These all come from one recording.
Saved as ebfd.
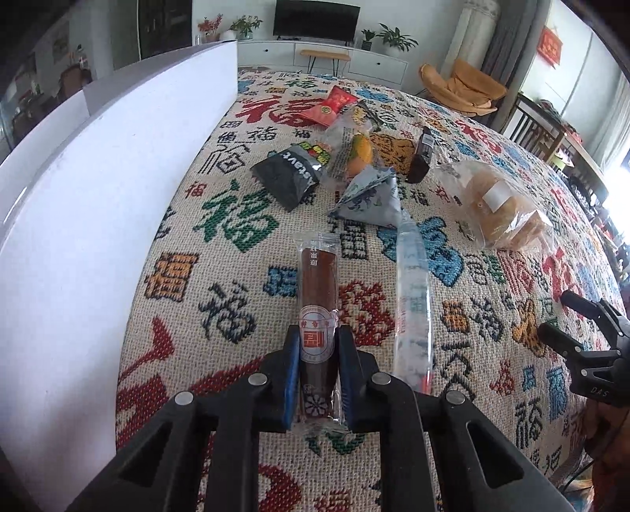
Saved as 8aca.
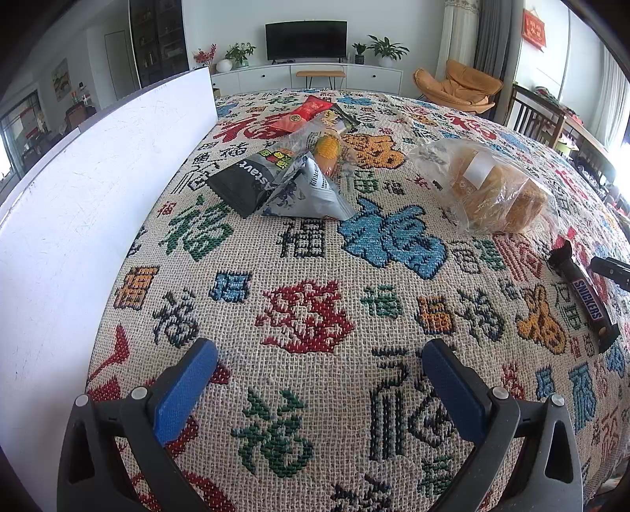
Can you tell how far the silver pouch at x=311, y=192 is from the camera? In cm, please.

~13.6 cm

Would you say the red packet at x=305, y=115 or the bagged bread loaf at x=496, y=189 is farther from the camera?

the red packet

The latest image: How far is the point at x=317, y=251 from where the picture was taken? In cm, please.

~14.6 cm

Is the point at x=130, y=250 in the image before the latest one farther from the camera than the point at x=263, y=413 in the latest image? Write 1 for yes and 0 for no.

1

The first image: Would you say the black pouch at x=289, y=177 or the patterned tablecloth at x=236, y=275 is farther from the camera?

the black pouch

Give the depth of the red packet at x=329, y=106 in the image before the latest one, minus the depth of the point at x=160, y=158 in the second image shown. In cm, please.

6.5 cm

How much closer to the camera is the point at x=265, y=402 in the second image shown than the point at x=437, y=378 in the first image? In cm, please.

2.7 cm

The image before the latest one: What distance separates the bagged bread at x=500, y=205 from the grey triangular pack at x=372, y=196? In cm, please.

~11.4 cm

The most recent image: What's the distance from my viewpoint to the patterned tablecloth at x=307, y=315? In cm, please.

~12.2 cm

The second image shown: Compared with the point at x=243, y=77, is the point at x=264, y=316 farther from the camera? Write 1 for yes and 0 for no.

0

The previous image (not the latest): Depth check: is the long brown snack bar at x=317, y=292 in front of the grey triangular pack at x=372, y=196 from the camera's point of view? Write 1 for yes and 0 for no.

1

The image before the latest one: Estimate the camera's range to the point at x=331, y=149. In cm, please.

~19.9 cm

